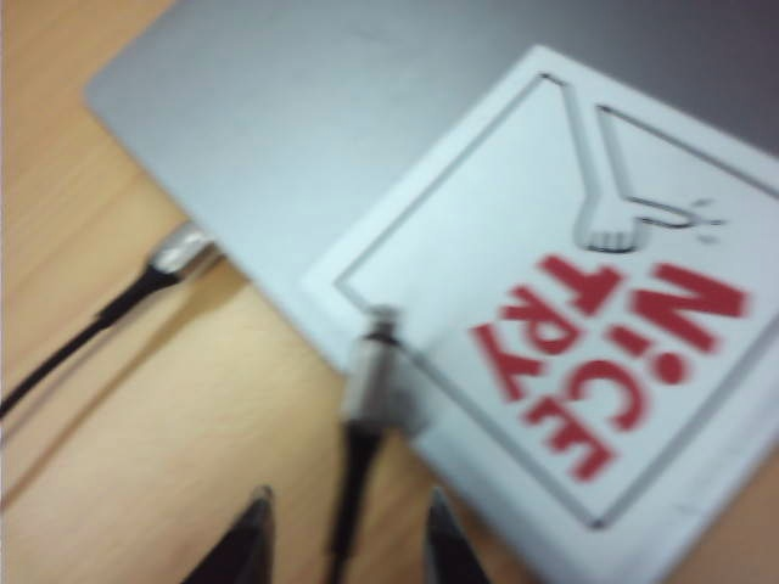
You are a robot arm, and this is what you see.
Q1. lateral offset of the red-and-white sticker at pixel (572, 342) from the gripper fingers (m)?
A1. right 0.044

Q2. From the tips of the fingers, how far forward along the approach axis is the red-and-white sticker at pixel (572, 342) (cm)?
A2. 2.9

